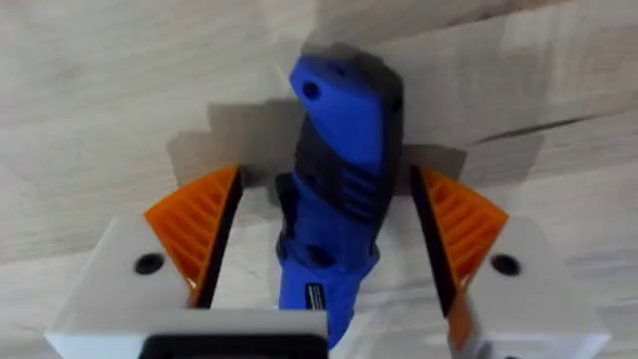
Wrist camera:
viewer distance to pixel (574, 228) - 22.8 cm.
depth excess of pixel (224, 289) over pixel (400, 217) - 3.6 cm.
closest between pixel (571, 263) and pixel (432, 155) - Pixel (432, 155).
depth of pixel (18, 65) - 16.1 cm.
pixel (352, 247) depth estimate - 19.4 cm.
